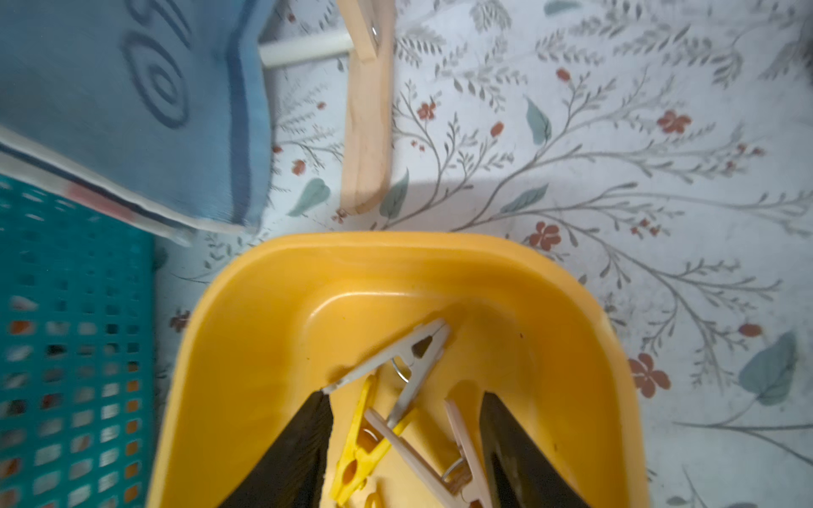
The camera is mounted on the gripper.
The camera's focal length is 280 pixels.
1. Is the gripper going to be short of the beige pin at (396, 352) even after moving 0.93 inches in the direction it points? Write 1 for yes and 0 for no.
1
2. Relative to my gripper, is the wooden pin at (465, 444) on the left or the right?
right
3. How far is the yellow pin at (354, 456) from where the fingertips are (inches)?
~3 inches
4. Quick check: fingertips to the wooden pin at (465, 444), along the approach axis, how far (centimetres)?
~2 centimetres
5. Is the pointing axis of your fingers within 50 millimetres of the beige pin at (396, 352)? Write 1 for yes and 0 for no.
1
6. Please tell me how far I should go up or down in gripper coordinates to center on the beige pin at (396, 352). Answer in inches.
down 1 inch
